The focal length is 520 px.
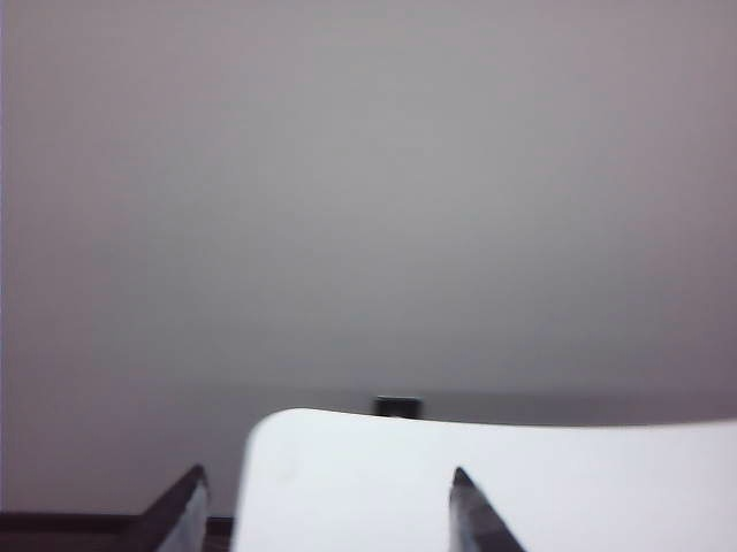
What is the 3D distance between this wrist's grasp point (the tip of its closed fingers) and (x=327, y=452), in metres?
0.46

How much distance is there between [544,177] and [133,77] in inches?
23.63

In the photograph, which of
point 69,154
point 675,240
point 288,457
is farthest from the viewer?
point 675,240

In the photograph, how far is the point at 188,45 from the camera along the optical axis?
678 millimetres

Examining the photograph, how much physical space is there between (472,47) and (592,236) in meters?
0.37

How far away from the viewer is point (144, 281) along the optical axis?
33.54 inches

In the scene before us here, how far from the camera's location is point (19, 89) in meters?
0.69

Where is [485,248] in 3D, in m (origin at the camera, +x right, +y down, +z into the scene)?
(0.178, -0.047, 0.867)

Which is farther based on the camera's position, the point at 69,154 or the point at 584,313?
the point at 584,313

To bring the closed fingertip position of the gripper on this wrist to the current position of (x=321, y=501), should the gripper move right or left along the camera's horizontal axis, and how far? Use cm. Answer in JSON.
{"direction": "left", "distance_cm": 4.3}

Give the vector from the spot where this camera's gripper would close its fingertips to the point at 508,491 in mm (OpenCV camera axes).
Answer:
(134, 168, 410)

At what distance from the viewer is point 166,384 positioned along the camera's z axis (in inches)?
38.34

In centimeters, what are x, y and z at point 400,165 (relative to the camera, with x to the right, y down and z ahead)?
(3.3, -16.8, 78.1)

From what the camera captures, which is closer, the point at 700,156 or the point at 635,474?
the point at 635,474

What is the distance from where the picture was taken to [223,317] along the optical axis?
0.90m

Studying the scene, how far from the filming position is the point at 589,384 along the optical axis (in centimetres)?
104.5

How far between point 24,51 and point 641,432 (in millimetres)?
880

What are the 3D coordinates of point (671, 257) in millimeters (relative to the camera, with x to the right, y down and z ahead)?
(503, -35, 900)

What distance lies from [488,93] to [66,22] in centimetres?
55.5

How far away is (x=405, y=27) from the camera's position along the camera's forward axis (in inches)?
27.00

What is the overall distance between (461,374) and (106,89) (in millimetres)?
752

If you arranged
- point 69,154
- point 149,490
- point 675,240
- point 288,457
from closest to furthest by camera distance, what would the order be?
point 288,457
point 69,154
point 675,240
point 149,490

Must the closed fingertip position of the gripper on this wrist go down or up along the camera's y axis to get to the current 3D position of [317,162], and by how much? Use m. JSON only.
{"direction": "up", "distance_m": 0.207}

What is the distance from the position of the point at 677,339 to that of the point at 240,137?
868 mm

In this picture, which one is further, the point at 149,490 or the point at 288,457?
the point at 149,490

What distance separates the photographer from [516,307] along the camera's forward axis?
0.94 metres

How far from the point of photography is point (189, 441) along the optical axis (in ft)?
3.46
